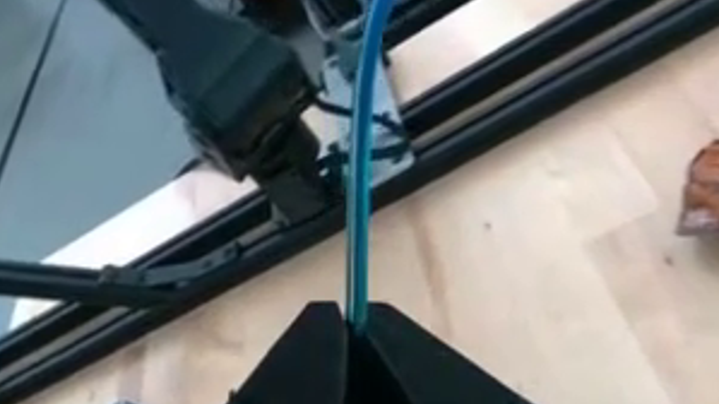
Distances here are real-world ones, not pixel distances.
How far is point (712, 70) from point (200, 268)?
1.217 ft

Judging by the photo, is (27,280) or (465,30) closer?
(27,280)

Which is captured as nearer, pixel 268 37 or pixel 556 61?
pixel 268 37

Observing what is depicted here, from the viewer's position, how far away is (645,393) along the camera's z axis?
381 mm

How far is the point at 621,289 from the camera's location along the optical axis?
425 mm

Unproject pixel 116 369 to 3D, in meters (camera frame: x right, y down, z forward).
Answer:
(-0.194, 0.133, 0.601)

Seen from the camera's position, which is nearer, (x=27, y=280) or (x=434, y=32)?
(x=27, y=280)

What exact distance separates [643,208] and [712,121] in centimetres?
6.7

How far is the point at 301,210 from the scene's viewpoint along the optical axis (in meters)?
0.564

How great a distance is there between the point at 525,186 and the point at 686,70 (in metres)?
0.120

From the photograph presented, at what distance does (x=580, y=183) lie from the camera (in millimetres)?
486

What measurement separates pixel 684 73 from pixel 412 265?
206 mm

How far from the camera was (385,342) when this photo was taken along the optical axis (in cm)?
9.1

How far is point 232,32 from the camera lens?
501 millimetres

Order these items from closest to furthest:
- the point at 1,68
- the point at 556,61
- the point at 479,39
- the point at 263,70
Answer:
the point at 263,70
the point at 556,61
the point at 479,39
the point at 1,68

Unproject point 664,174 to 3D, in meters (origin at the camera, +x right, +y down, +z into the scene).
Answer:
(0.171, -0.016, 0.460)

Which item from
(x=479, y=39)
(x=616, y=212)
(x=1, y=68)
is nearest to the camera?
(x=616, y=212)

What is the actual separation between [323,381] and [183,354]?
1.707ft

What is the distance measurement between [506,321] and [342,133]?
237 mm

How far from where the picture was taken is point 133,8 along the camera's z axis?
474 millimetres

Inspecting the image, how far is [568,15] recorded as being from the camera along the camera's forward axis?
22.27 inches

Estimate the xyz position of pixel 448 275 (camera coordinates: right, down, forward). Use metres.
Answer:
(0.054, 0.045, 0.492)

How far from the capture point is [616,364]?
39.9cm
